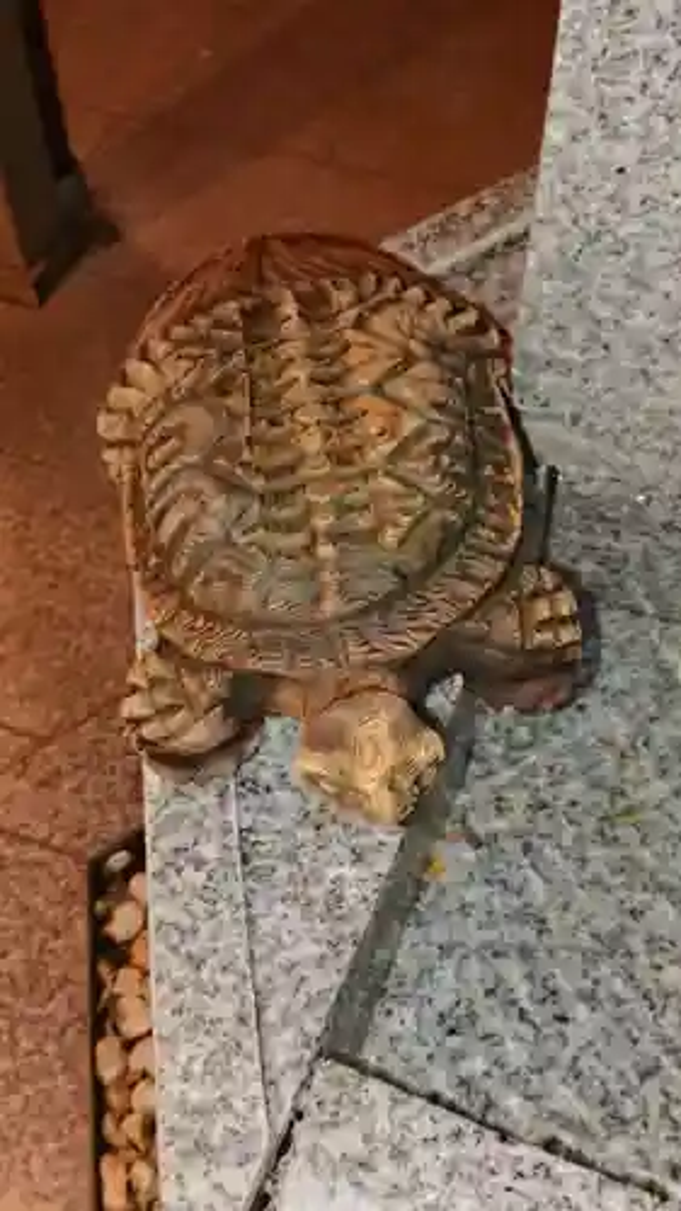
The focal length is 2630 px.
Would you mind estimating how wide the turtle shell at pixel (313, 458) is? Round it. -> Roughly 1 ft.
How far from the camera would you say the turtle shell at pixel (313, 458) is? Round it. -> Roughly 5 ft.
